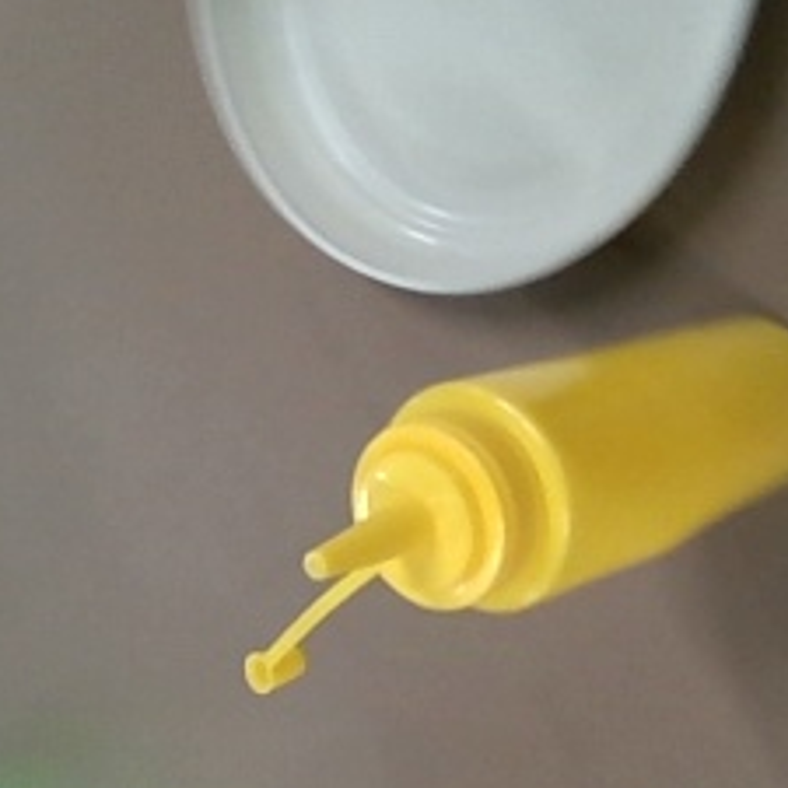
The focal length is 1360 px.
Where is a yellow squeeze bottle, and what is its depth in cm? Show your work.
Pixel: (530, 481)
Edges: (487, 376), (557, 592)
Size in the image = √((557 - 487)² + (592 - 376)²) = 227 px
Physical size ≈ 4.4 cm
Depth = focal length × physical size / size in the image = 1360 × 4.4 / 227 = 26.4 cm
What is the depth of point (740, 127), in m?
0.361
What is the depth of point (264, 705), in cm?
52.6
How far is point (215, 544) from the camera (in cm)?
52.6
